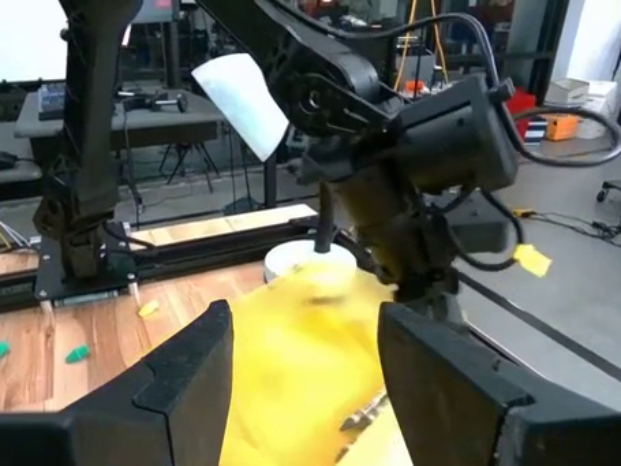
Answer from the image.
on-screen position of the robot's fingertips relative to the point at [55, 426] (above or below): above
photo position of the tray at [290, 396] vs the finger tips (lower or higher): lower
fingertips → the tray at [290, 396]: 33.5 cm
